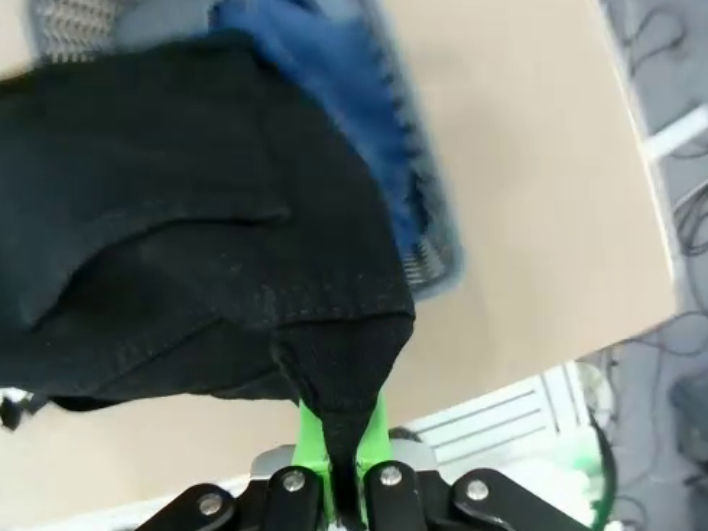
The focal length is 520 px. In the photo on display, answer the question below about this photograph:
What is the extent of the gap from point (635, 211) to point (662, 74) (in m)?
1.056

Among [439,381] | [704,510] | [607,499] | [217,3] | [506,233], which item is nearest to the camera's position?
[217,3]

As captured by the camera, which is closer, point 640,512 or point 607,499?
point 607,499

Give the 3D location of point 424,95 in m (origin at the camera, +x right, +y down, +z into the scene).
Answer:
(0.056, -0.138, 0.409)

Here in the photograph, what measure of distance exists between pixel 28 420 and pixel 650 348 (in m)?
1.543

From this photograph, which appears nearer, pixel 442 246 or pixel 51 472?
pixel 442 246

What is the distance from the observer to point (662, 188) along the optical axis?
1.262 metres

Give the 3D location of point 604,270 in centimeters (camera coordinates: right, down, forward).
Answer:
(22.6, 0.3, 43.9)

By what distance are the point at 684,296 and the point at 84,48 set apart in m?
1.564

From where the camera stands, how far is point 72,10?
0.329 meters

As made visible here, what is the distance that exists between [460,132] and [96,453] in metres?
0.510

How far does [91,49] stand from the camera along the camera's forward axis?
36.2cm

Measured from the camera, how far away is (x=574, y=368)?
0.619m

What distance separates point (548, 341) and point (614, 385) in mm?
1172

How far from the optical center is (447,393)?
47.8 cm

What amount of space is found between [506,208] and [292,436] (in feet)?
0.972

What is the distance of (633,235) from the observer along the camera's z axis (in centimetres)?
42.9

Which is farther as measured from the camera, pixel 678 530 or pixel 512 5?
pixel 678 530

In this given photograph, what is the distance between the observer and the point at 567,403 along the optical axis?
2.068ft

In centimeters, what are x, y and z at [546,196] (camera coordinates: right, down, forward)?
(16.3, -5.9, 42.5)

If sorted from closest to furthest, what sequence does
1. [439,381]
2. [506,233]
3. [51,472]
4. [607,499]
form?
[506,233] < [439,381] < [51,472] < [607,499]

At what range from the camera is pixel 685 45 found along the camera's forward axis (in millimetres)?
1147

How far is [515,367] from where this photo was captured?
1.536ft
